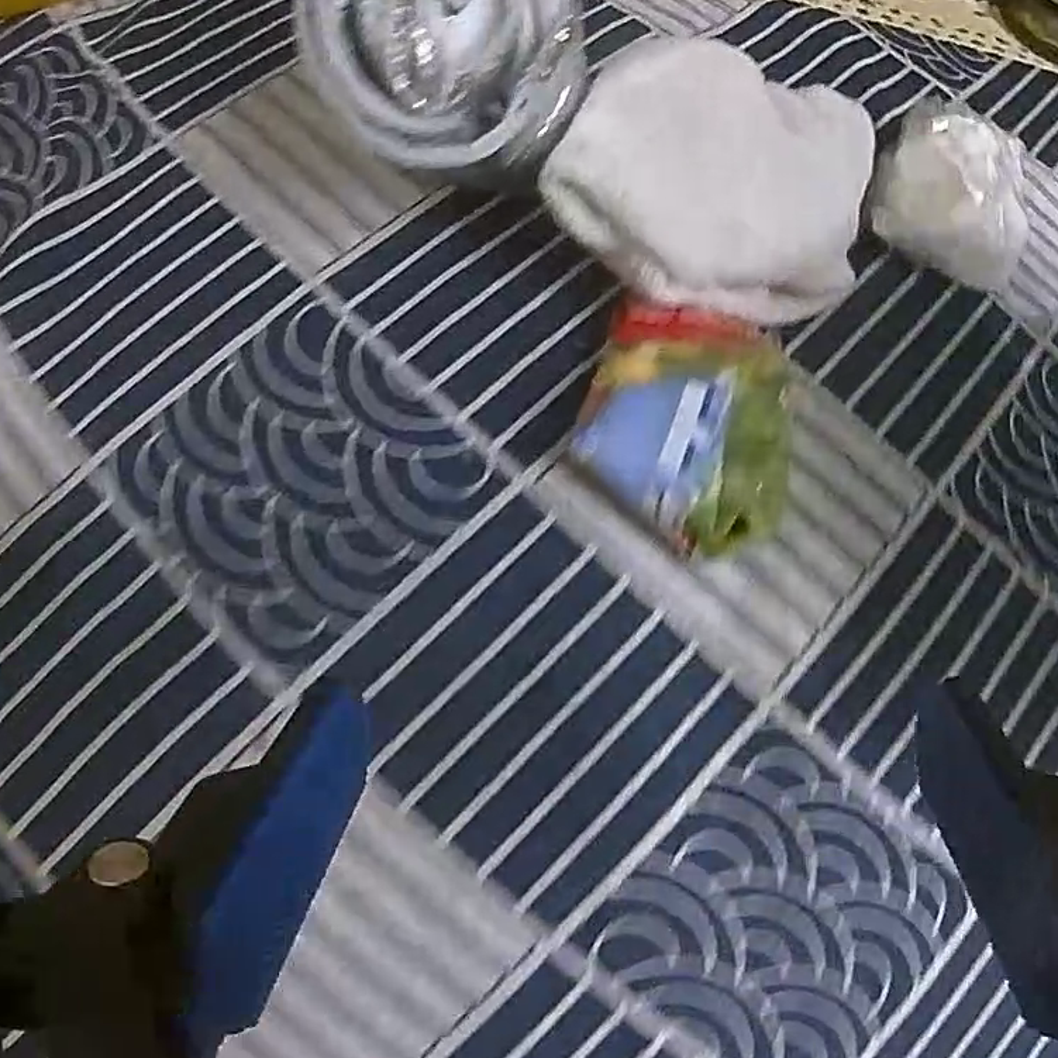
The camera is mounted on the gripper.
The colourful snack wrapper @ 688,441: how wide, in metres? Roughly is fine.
0.05m
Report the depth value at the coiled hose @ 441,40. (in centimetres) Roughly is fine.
15cm
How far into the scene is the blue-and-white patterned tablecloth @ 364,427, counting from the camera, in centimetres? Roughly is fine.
20cm
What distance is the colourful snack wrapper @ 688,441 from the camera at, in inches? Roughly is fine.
7in
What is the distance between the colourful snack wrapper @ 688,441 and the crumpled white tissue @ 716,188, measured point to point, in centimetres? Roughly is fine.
6cm
